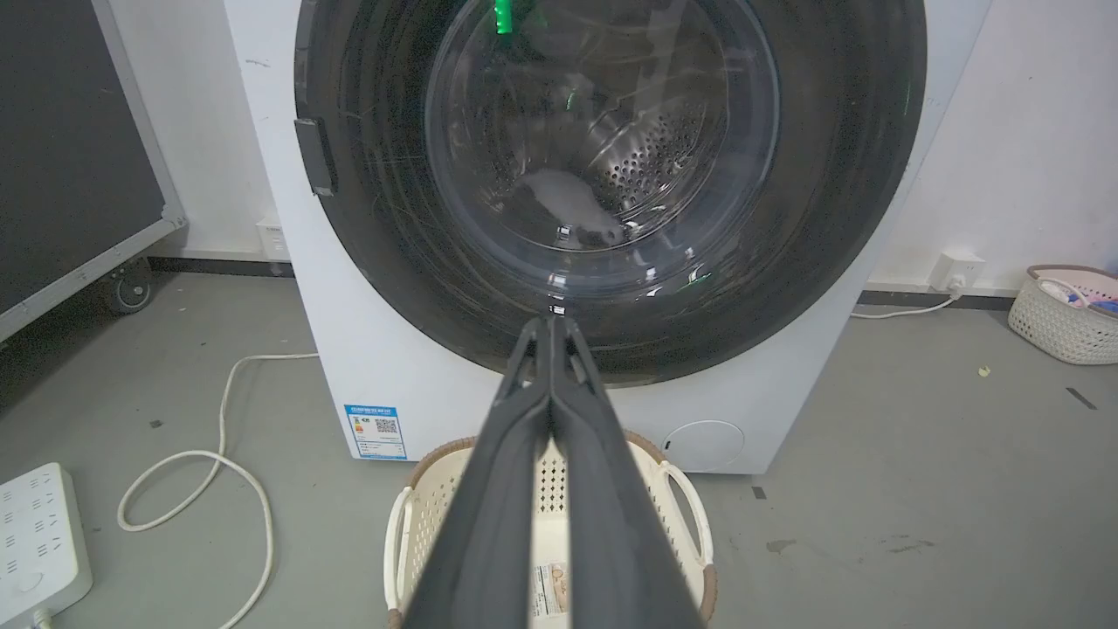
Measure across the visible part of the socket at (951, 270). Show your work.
True size ≈ 10.6 cm
Opposite edges: (936, 263), (974, 282)
Apparent size = √((974 - 936)² + (282 - 263)²) = 42 px
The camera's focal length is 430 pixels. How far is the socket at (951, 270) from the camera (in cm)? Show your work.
Depth = focal length × true size / apparent size = 430 × 10.6 / 42 = 108.5 cm
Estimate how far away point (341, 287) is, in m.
0.46
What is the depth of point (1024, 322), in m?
1.01
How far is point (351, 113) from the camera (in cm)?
34.5
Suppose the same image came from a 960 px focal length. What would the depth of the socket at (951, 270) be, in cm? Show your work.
Depth = focal length × true size / apparent size = 960 × 10.6 / 42 = 242.3 cm
